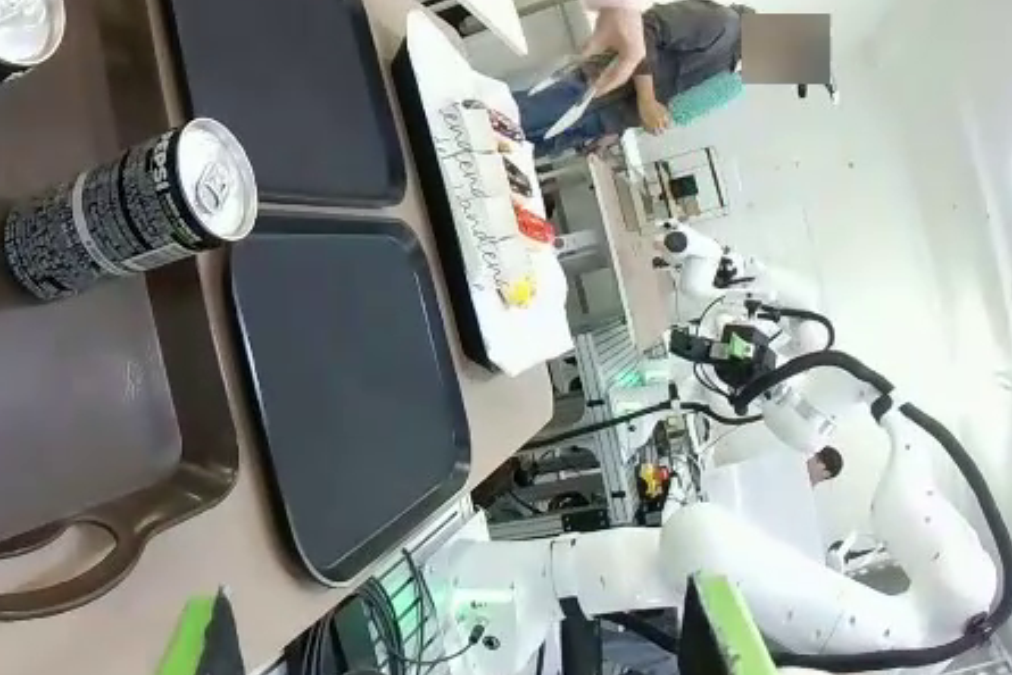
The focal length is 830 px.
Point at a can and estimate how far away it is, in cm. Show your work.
Position in the image: (126, 214)
Edge pixels: (109, 162), (148, 272)
Size in pixels = √((148 − 109)² + (272 − 162)²) = 117 px
Actual size ≈ 4.8 cm
Depth = focal length × actual size / size in pixels = 830 × 4.8 / 117 = 34.1 cm
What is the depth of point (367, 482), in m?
0.624
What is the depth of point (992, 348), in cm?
340.2
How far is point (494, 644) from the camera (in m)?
1.045
